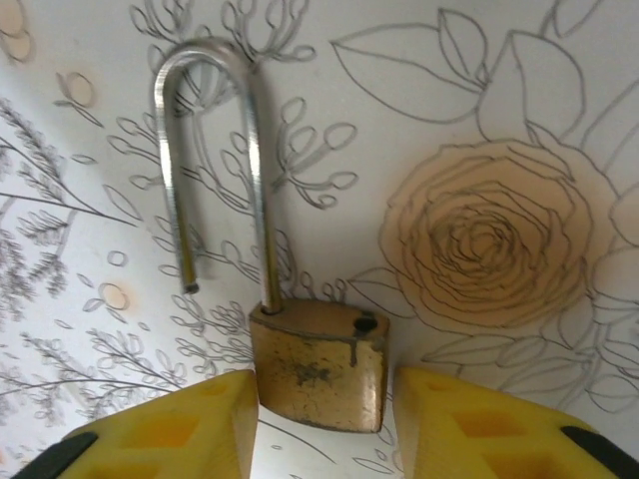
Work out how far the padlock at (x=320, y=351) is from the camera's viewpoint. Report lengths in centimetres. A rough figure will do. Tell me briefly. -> From the lens, the padlock at (x=320, y=351) is about 8 cm away.
